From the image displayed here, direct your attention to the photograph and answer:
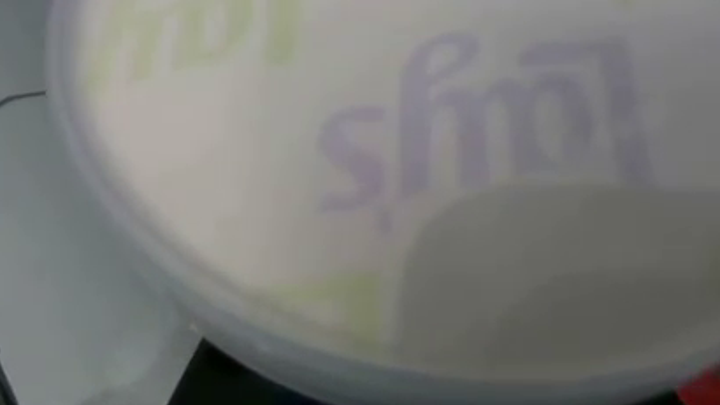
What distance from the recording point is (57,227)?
132.9cm

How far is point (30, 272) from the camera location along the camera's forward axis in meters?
1.28

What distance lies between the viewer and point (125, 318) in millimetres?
1228

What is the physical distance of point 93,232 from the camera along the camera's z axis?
130.7cm
